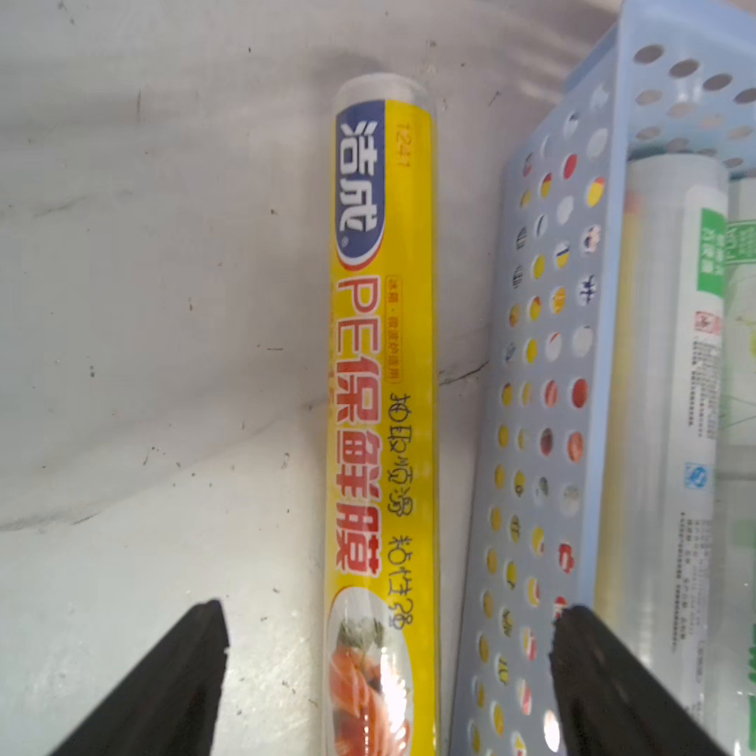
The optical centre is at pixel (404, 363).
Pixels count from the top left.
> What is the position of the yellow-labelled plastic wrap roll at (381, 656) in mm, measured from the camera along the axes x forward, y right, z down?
(160, -5, 92)
